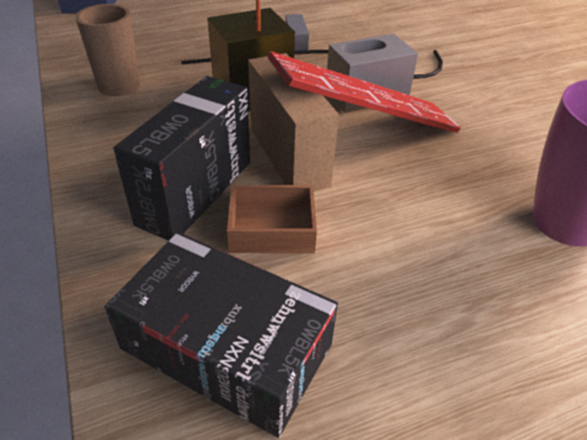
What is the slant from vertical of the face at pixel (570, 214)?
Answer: 12 deg.
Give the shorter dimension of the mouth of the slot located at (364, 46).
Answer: 0.023 meters.
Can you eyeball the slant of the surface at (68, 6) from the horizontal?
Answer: 90 deg.
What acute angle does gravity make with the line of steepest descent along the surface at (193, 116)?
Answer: 90 deg.
